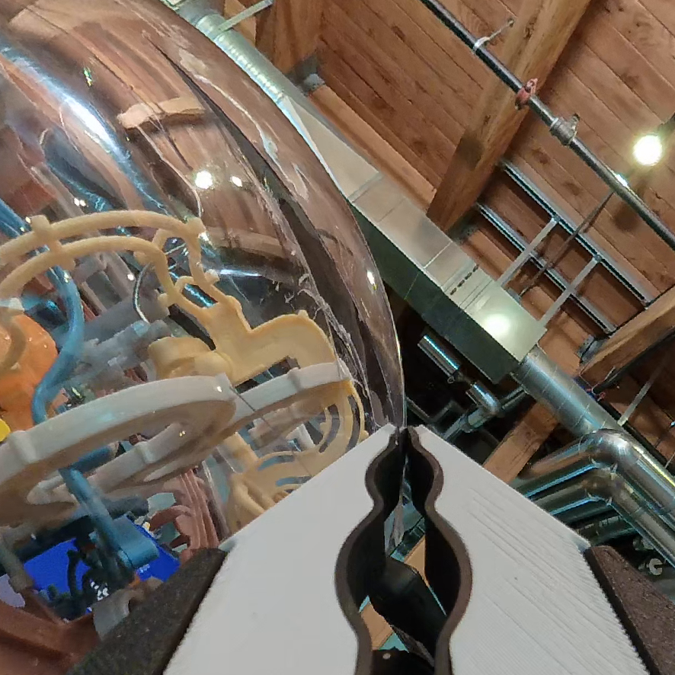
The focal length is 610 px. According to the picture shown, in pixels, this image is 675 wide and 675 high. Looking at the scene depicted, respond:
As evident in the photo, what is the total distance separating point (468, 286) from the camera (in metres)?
3.157

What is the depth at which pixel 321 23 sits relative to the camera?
391.4 cm

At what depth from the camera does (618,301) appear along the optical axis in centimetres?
344.6

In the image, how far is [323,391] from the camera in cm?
14.9

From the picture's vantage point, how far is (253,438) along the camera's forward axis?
0.144 m

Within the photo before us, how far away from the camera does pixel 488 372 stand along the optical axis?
3.238 meters

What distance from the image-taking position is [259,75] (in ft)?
10.801

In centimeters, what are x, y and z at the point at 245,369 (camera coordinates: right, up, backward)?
(-2.0, -1.0, -14.8)

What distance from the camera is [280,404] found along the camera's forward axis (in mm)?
146

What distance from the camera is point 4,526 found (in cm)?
14.4
